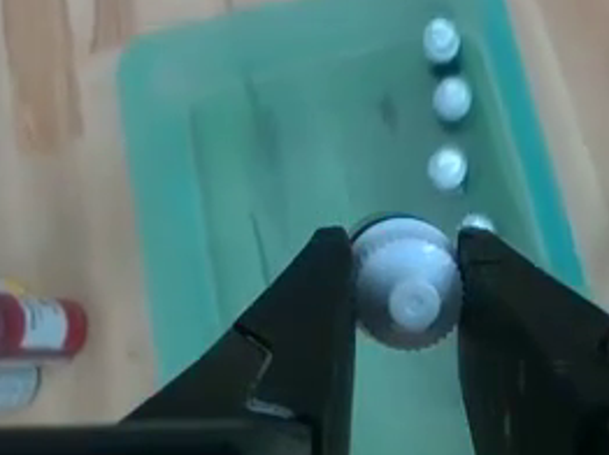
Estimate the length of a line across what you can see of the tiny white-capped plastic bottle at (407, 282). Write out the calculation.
Physical size ≈ 1.8 cm
Opposite edges: (403, 216), (411, 348)
Size in pixels = sqrt((411 - 403)^2 + (348 - 216)^2) = 132 px
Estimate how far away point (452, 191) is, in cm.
38.4
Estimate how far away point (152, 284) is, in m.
0.405
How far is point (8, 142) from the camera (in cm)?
44.5
